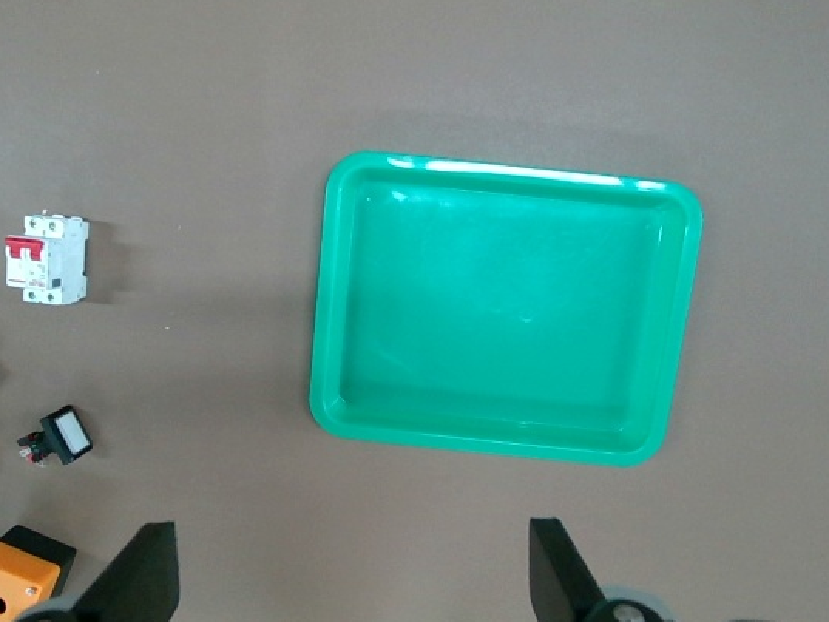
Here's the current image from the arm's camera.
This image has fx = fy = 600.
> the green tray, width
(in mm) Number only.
331
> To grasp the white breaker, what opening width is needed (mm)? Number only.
66
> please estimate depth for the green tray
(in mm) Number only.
562
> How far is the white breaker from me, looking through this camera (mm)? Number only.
504
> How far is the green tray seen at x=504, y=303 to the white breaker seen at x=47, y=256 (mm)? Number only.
404
